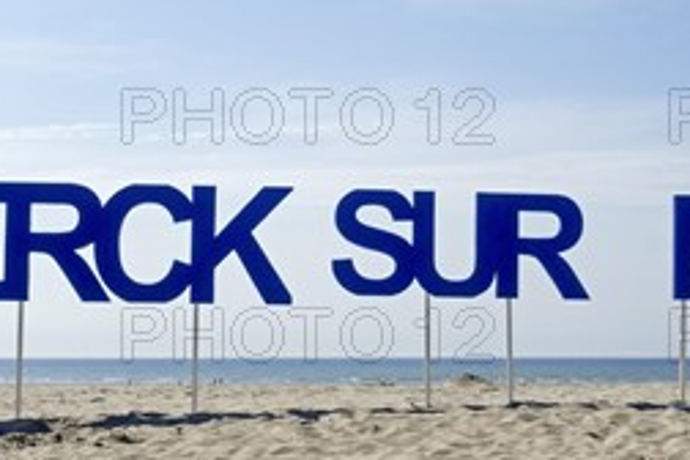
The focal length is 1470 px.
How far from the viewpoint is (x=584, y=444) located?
9.60 m

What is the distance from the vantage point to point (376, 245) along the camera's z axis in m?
14.2

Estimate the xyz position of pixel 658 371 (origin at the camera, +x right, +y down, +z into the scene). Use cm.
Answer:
(1155, 520, 5402)

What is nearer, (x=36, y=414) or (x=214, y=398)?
(x=36, y=414)

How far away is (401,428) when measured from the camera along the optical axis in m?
11.0

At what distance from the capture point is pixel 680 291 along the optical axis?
14716mm

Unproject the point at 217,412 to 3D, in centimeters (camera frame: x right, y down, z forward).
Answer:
(-121, 174, 1416)

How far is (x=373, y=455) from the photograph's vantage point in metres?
8.72

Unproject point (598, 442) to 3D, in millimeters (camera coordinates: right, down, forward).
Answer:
(1699, 1423, 9861)

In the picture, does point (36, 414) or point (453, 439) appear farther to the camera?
point (36, 414)

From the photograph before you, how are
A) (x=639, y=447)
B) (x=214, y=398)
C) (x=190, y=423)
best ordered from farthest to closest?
(x=214, y=398)
(x=190, y=423)
(x=639, y=447)

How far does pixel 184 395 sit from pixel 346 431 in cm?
864

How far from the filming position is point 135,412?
14494 millimetres

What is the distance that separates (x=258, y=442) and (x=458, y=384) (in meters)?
13.8

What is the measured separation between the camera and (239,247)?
1403 cm

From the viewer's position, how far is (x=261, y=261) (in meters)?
14.0

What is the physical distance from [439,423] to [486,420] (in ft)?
1.62

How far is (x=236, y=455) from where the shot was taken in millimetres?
8976

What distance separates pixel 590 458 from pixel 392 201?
596cm

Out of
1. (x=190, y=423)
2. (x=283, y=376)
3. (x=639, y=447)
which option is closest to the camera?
(x=639, y=447)

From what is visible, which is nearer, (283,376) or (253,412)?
(253,412)

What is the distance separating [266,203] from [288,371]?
135 feet

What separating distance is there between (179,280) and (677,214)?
16.5ft
